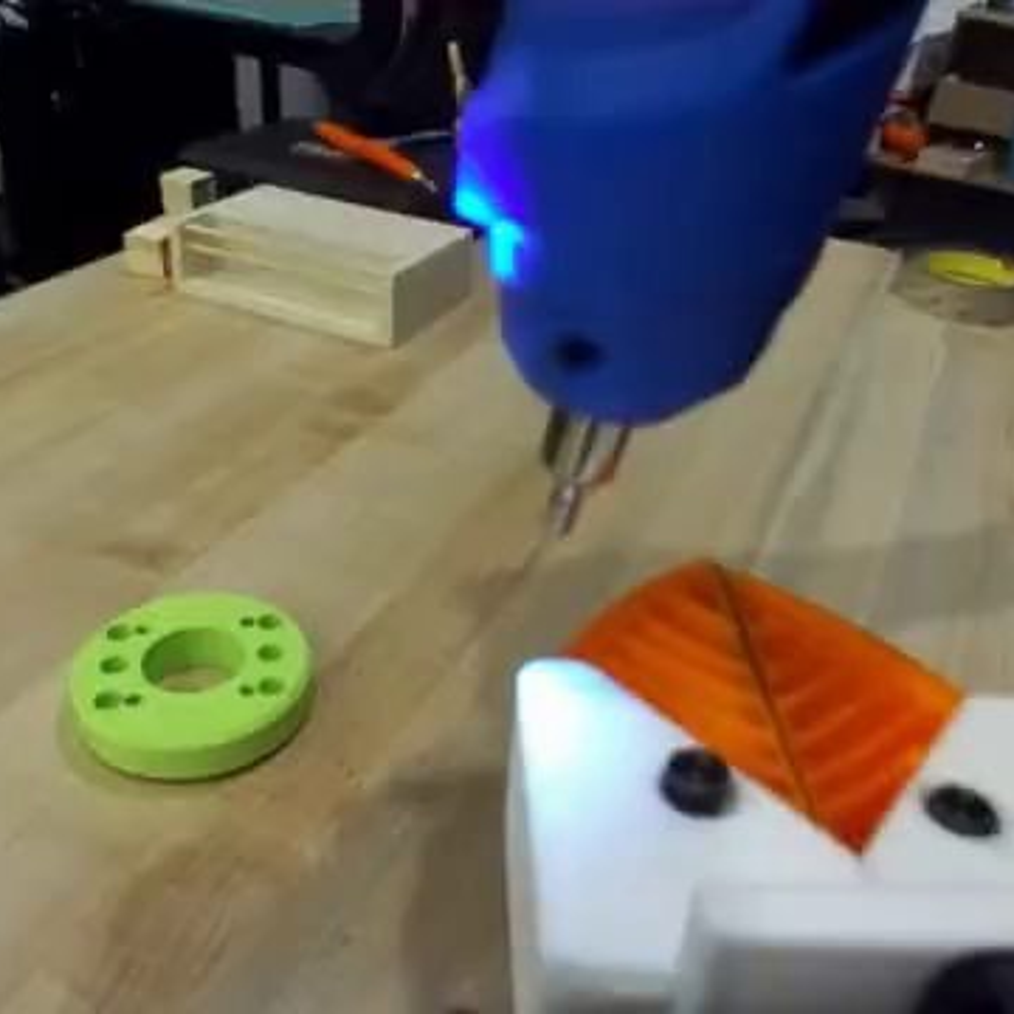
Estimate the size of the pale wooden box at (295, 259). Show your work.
True size ≈ 21.2 cm
Opposite edges: (175, 233), (464, 296)
Size in the image = √((464 - 175)² + (296 - 233)²) = 296 px
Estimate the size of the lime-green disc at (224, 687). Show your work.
True size ≈ 8.7 cm
Opposite edges: (69, 687), (311, 687)
Size in the image = 311 - 69 = 242 px
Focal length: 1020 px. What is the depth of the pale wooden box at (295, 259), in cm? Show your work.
Distance from the camera = focal length × true size / size in the image = 1020 × 21.2 / 296 = 73.1 cm
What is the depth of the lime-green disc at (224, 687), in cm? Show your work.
Distance from the camera = focal length × true size / size in the image = 1020 × 8.7 / 242 = 36.7 cm
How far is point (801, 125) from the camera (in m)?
0.10
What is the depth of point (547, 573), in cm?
47.8
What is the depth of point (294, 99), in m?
2.55
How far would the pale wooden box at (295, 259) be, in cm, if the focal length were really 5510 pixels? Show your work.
Distance from the camera = focal length × true size / size in the image = 5510 × 21.2 / 296 = 394.6 cm
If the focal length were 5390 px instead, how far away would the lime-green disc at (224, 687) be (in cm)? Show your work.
Distance from the camera = focal length × true size / size in the image = 5390 × 8.7 / 242 = 193.8 cm
